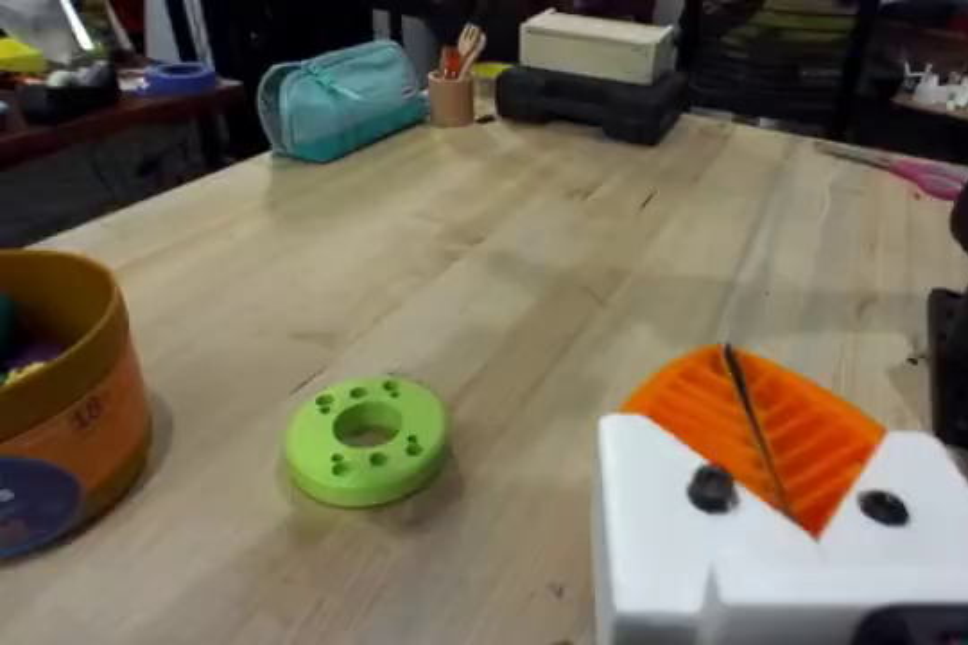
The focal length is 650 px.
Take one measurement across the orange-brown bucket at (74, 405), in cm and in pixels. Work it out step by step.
True size ~ 14.0 cm
Edges: (75, 257), (75, 527)
Apparent size = 527 - 257 = 270 px
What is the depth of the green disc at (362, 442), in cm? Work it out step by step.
True size ~ 8.4 cm
Edges: (285, 442), (445, 442)
Apparent size = 445 - 285 = 160 px
Distance = focal length * true size / apparent size = 650 * 8.4 / 160 = 34.1 cm
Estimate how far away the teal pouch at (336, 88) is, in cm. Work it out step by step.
True size ~ 10.9 cm
Edges: (328, 52), (352, 149)
Apparent size = sqrt((352 - 328)**2 + (149 - 52)**2) = 100 px
Distance = focal length * true size / apparent size = 650 * 10.9 / 100 = 70.8 cm
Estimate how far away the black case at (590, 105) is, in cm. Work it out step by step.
True size ~ 25.3 cm
Edges: (498, 101), (682, 110)
Apparent size = sqrt((682 - 498)**2 + (110 - 101)**2) = 184 px
Distance = focal length * true size / apparent size = 650 * 25.3 / 184 = 89.4 cm
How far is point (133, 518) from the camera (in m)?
0.326
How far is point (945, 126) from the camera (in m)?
1.620
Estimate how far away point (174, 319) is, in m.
0.464
